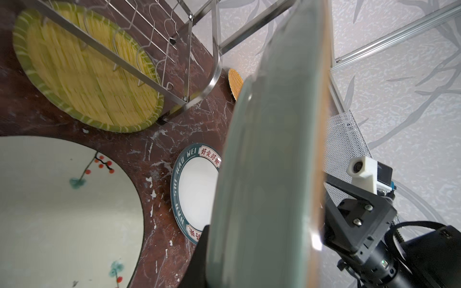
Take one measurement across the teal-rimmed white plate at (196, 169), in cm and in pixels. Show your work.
Physical size ≈ 17.8 cm
Opposite edges: (184, 234), (201, 143)
Size in pixels = sqrt((201 - 184)^2 + (234 - 143)^2) = 93 px
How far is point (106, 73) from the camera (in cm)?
25.1
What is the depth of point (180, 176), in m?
0.316
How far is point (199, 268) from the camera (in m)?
0.061
